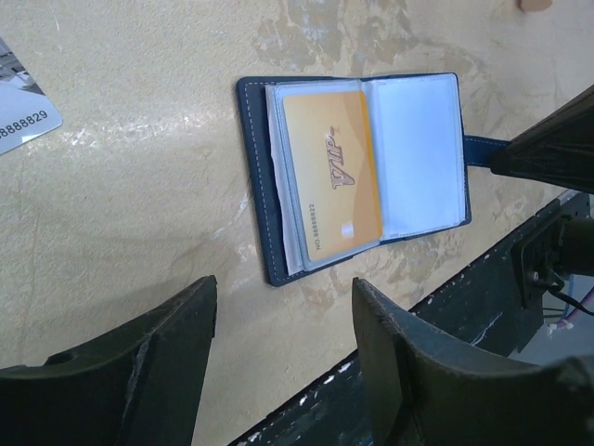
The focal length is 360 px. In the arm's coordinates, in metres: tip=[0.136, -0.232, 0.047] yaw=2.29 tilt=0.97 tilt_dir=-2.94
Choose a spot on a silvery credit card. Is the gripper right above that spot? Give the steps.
Silvery credit card: at (28, 113)
Spot straight below the gripper: (241, 273)
Error right in the picture ≈ -0.084 m
Error up in the picture ≈ 0.062 m
Picture right, in the arm's axes = (cos(yaw), sin(yaw)) = (cos(2.29), sin(2.29)) = (-0.659, 0.752)
Picture up, in the arm's axes = (-sin(yaw), cos(yaw)) = (-0.752, -0.659)
Move = error right × picture right + error up × picture up = -0.084 × (-0.659, 0.752) + 0.062 × (-0.752, -0.659) = (0.009, -0.104) m
New position = tip + move = (0.136, -0.232) + (0.009, -0.104) = (0.145, -0.336) m
Length of the move = √(0.009² + (-0.104)²) = 0.104 m
Lined up (within 0.02 m)? 0.104 ≥ 0.02, so no
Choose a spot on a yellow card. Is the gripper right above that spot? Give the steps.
Yellow card: at (327, 123)
Spot straight below the gripper: (241, 273)
Error right in the picture ≈ 0.042 m
Error up in the picture ≈ 0.076 m
Picture right, in the arm's axes = (cos(yaw), sin(yaw)) = (cos(2.29), sin(2.29)) = (-0.659, 0.752)
Picture up, in the arm's axes = (-sin(yaw), cos(yaw)) = (-0.752, -0.659)
Move = error right × picture right + error up × picture up = 0.042 × (-0.659, 0.752) + 0.076 × (-0.752, -0.659) = (-0.085, -0.019) m
New position = tip + move = (0.136, -0.232) + (-0.085, -0.019) = (0.051, -0.251) m
Length of the move = √((-0.085)² + (-0.019)²) = 0.087 m
Lined up (within 0.02 m)? 0.087 ≥ 0.02, so no
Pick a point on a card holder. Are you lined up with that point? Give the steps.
Card holder: at (479, 149)
Spot straight below the gripper: (241, 273)
Error right in the picture ≈ 0.162 m
Error up in the picture ≈ 0.073 m
Picture right, in the arm's axes = (cos(yaw), sin(yaw)) = (cos(2.29), sin(2.29)) = (-0.659, 0.752)
Picture up, in the arm's axes = (-sin(yaw), cos(yaw)) = (-0.752, -0.659)
Move = error right × picture right + error up × picture up = 0.162 × (-0.659, 0.752) + 0.073 × (-0.752, -0.659) = (-0.162, 0.074) m
New position = tip + move = (0.136, -0.232) + (-0.162, 0.074) = (-0.026, -0.158) m
Length of the move = √((-0.162)² + 0.074²) = 0.178 m
Lined up (within 0.02 m)? 0.178 ≥ 0.02, so no
